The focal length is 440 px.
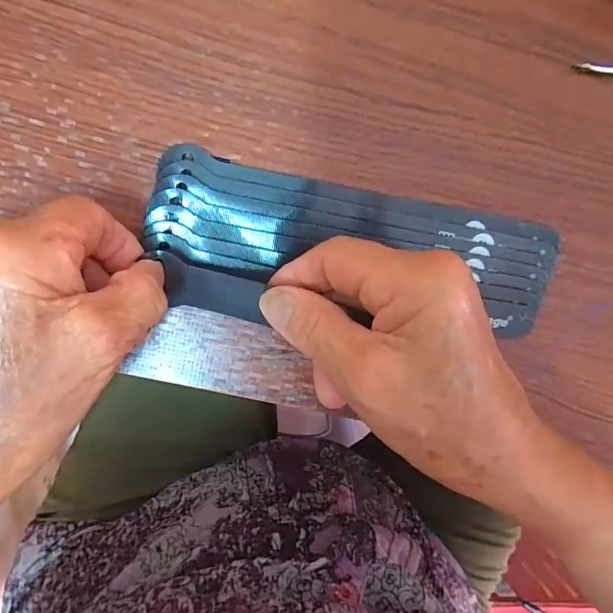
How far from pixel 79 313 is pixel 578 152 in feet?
0.80

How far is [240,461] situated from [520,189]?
245 millimetres

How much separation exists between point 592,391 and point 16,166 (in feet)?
1.04

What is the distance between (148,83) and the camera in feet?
0.65

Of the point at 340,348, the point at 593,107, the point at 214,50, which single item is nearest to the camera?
the point at 340,348

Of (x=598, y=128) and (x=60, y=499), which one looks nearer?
(x=598, y=128)

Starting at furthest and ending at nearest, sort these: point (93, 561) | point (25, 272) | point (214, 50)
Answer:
1. point (93, 561)
2. point (214, 50)
3. point (25, 272)

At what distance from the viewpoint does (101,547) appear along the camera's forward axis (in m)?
0.28

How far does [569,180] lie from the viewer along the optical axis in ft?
0.75

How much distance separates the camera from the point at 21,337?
0.434 ft

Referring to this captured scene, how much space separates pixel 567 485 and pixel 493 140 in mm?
161

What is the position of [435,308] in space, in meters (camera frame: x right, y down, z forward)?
(0.041, 0.001, 0.141)

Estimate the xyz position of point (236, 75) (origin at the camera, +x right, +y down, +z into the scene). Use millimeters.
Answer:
(-32, -107, 204)

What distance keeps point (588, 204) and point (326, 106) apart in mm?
147

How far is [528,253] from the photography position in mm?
227

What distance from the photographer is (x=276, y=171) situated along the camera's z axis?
209mm

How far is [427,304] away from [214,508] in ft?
0.68

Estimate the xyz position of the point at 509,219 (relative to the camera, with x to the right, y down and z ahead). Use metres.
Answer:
(0.105, -0.045, 0.227)

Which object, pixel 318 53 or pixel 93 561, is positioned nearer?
pixel 318 53

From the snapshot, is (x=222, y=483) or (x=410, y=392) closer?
(x=410, y=392)

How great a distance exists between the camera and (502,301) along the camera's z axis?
229 millimetres

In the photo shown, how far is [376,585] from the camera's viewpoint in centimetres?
23.9

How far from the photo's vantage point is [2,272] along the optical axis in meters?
0.13
